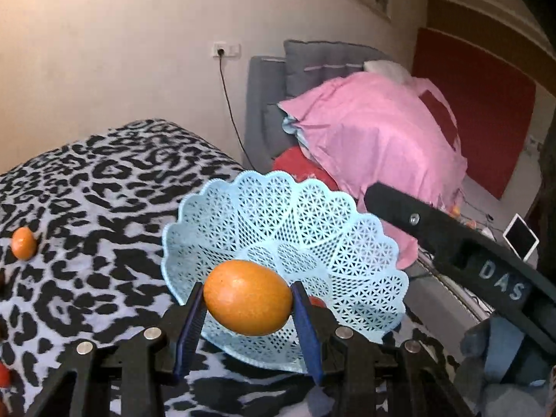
The orange at pixel x=248, y=297 less wide than 10 cm? (yes/no)
=> yes
What's the depth to the orange at pixel x=248, y=297?
=> It's about 9.8 cm away.
